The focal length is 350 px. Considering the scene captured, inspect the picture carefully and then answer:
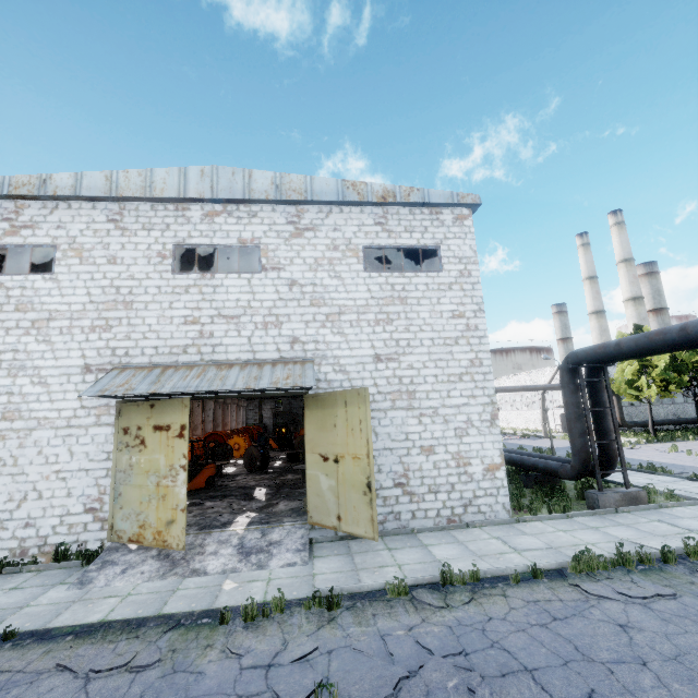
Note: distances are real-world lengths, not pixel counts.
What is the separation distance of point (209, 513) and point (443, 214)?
1370 cm

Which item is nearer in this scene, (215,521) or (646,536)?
(646,536)

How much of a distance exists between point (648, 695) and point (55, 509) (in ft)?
43.3

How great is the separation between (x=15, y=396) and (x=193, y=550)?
22.9 feet

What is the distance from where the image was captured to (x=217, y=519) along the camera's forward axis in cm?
1138

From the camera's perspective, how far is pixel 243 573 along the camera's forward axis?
8.31 metres

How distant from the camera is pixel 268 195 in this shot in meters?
12.1

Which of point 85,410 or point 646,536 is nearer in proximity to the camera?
point 646,536

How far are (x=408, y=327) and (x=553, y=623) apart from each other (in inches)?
327

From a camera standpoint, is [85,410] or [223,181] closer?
[85,410]

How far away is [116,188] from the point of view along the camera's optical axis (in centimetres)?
1151

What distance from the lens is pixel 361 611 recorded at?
643 cm

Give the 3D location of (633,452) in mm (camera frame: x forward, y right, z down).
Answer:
(23656, 19258, 6986)

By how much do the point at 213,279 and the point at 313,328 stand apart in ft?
12.2

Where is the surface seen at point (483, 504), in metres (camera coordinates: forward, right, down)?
(11.23, 4.33, 5.00)

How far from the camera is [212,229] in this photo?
11930 mm

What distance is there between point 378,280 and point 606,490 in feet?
34.2

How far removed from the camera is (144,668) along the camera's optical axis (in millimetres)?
5227

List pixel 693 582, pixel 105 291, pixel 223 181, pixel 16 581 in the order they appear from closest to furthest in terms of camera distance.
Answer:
pixel 693 582, pixel 16 581, pixel 105 291, pixel 223 181

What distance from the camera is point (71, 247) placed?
11.3m

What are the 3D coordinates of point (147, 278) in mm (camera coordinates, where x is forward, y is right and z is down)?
(11367, -6554, -2291)

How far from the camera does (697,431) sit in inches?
1197

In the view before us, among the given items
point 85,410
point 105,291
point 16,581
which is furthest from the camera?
point 105,291
